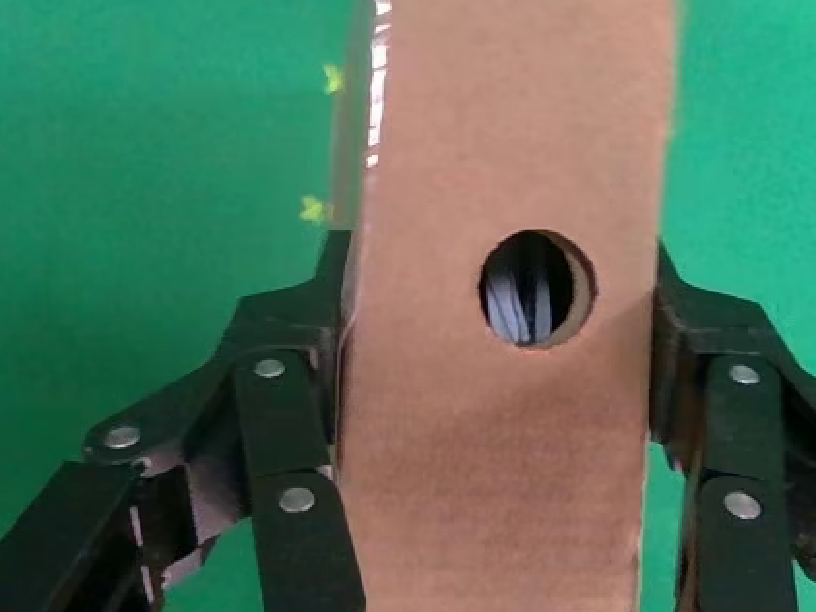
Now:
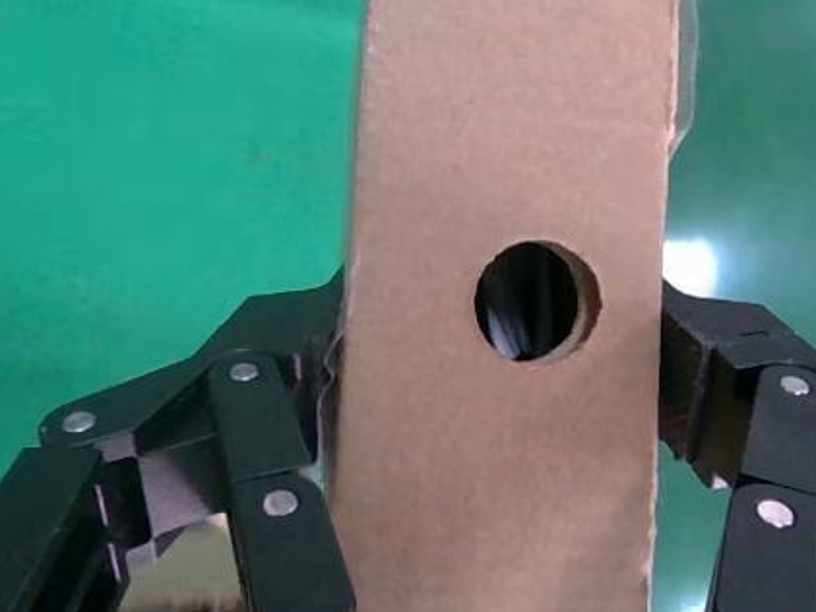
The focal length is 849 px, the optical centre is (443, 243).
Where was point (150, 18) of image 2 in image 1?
[751, 12]
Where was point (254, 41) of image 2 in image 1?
out of view
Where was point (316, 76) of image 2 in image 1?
out of view
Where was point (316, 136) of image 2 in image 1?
out of view
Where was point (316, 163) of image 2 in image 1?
out of view
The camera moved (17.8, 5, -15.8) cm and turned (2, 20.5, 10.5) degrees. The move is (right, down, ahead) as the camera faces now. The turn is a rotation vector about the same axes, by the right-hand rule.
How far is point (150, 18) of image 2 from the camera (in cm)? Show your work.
In image 1: (751, 12)
Lens distortion: small
Without the rotation = (751, 12) rotated by (-2, -20.5, -10.5) degrees = (394, 33)
Shift in x = 394 - 150 = 244 px
Pixels from centre = 394 - 443 = -49 px
Depth = (focal length * move right - pixels from centre * move ahead) / shift = (849 * 17.8 - (-49) * (-15.8)) / 244 = (15112.2 - 774.2) / 244 = 14338 / 244 = 58.8 cm
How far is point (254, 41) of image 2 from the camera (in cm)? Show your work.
In image 1: out of view, so can't triangulate
Estimated depth ~ 60.6 cm
